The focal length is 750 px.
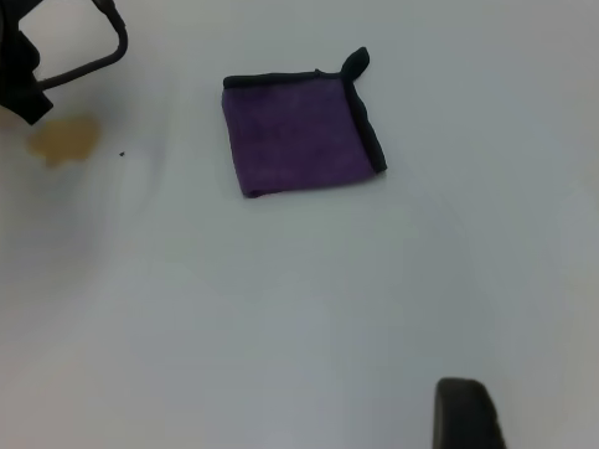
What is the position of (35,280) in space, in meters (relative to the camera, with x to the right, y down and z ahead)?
(-0.183, 0.039, 0.532)

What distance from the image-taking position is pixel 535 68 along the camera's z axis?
63.0 centimetres

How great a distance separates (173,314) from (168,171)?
0.120 metres

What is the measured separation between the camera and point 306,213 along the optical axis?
21.96 inches

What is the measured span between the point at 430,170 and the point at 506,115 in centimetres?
8.4

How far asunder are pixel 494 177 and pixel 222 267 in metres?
0.216

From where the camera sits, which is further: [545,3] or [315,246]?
[545,3]

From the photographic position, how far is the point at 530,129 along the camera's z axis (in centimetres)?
59.7

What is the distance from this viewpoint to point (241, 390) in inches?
19.21

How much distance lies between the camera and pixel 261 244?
21.42 inches

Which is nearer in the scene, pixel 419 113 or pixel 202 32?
pixel 419 113

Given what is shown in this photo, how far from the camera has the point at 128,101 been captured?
2.024 feet

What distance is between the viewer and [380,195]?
566 mm

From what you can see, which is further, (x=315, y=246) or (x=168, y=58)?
(x=168, y=58)

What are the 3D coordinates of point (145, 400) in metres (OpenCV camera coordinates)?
(-0.098, 0.112, 0.486)

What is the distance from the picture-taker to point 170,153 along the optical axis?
589 millimetres

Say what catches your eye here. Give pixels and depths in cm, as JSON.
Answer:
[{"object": "rag", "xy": [295, 138], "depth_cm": 58.9}]

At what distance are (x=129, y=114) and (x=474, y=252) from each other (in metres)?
0.292
